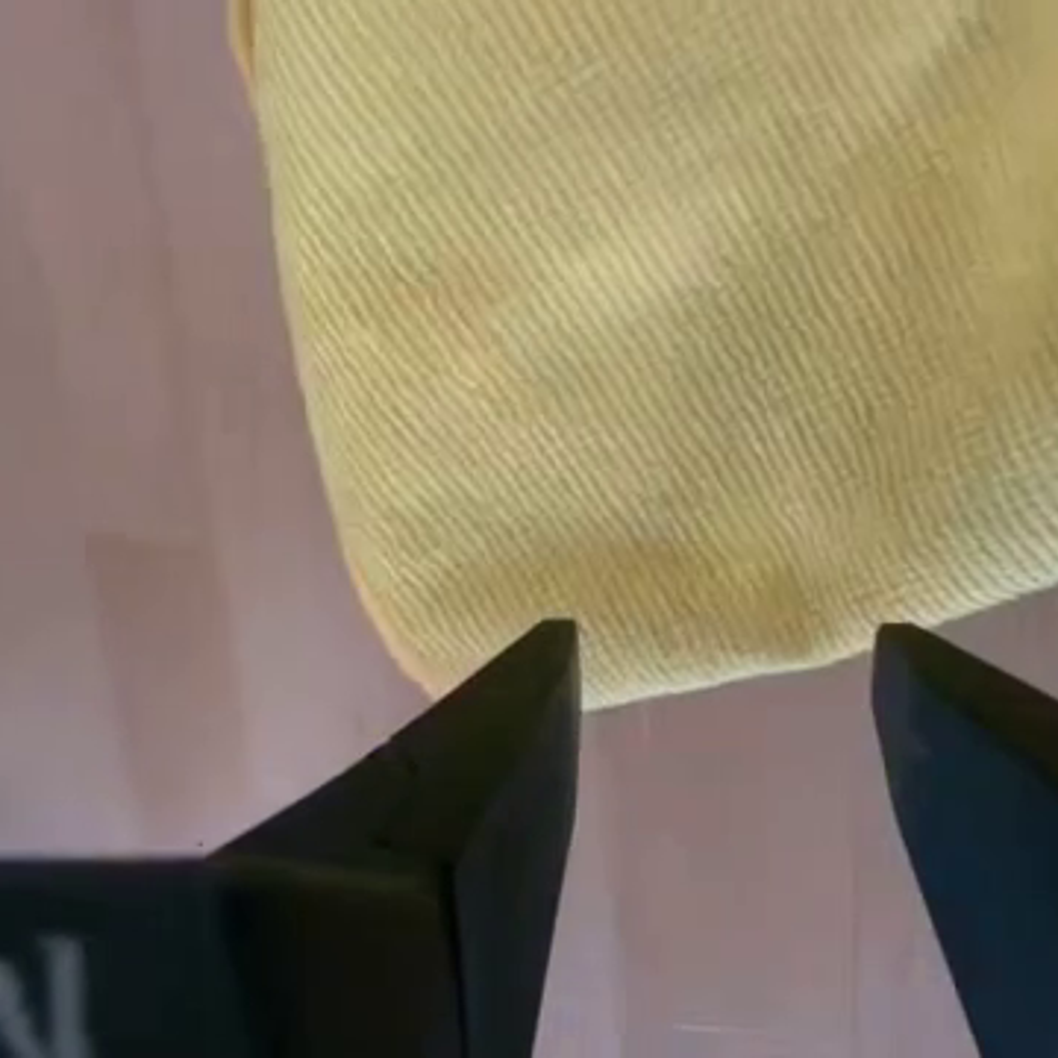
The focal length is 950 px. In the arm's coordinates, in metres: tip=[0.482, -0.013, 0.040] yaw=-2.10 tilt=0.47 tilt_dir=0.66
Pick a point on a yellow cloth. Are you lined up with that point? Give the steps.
Yellow cloth: at (844, 312)
Where the gripper would land: (794, 616)
Gap right in the image ≈ 0.006 m
Gap up in the image ≈ 0.044 m
Image right, in the arm's axes = (cos(yaw), sin(yaw)) = (cos(-2.10), sin(-2.10)) = (-0.505, -0.863)
Image up, in the arm's axes = (-sin(yaw), cos(yaw)) = (0.863, -0.505)
Move = gap right * image right + gap up * image up = 0.006 * (-0.505, -0.863) + 0.044 * (0.863, -0.505) = (0.035, -0.027) m
Goal = tip + move = (0.482, -0.013) + (0.035, -0.027) = (0.517, -0.040) m
Length of the move = sqrt(0.035^2 + (-0.027)^2) = 0.044 m
Lined up (within 0.02 m)? 0.044 >= 0.02, so no
